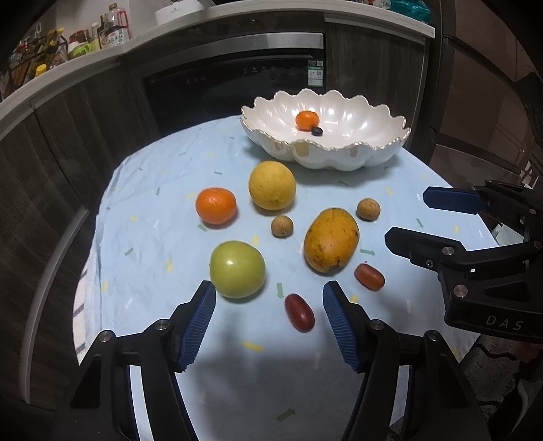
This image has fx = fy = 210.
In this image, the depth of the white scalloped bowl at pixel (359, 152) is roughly 21.4 centimetres.
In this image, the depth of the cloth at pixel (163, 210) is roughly 26.0 centimetres.
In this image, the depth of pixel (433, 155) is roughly 47.0 centimetres.
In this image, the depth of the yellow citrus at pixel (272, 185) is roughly 21.2 centimetres.
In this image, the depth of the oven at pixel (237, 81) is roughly 50.5 centimetres.
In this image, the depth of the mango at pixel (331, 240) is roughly 17.0 centimetres.
